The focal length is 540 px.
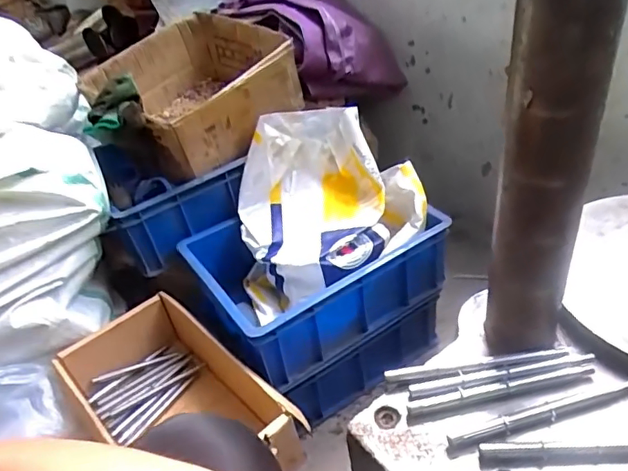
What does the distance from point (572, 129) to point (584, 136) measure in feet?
0.037

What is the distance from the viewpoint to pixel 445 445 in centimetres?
42.3

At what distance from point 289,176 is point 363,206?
149 mm

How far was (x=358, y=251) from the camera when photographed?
35.45 inches

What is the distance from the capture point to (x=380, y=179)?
0.966m

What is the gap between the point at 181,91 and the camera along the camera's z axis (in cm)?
111.5

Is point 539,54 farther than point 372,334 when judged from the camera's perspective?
No

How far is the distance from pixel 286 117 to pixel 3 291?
0.518 meters

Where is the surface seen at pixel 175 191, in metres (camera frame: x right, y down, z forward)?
(-0.232, -0.074, 0.917)

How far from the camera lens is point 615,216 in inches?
22.69

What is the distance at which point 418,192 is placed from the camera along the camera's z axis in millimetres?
907

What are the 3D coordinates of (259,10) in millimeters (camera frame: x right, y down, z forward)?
(-111, -467, 1121)

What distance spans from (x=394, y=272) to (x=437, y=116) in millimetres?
545

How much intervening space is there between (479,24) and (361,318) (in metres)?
0.631

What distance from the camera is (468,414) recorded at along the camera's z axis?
43.8 cm

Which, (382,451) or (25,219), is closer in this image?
(382,451)

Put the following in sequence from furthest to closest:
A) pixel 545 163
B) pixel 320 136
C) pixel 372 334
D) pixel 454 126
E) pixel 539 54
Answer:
pixel 454 126 > pixel 320 136 > pixel 372 334 > pixel 545 163 > pixel 539 54

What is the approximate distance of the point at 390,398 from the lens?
46.3 centimetres

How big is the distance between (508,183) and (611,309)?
178 mm

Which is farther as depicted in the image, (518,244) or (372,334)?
(372,334)

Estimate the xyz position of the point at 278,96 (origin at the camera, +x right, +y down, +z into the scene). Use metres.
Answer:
(-0.061, -0.242, 0.941)

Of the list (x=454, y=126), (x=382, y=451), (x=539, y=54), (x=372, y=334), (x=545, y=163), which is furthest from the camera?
(x=454, y=126)

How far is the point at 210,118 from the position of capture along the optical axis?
888mm
